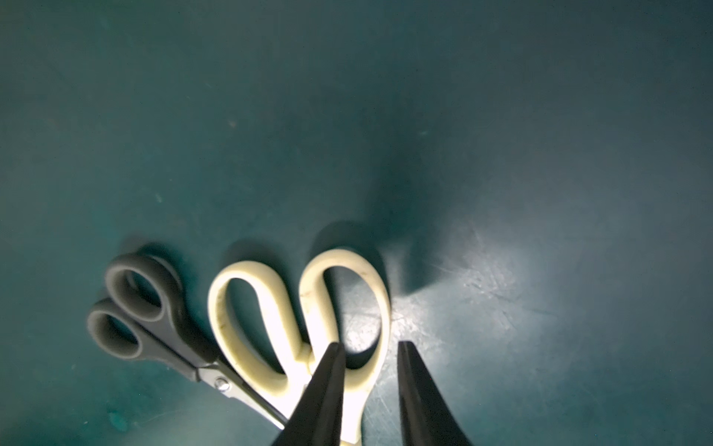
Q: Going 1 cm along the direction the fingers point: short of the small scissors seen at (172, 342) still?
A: yep
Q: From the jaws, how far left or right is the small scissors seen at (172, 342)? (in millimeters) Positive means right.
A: -94
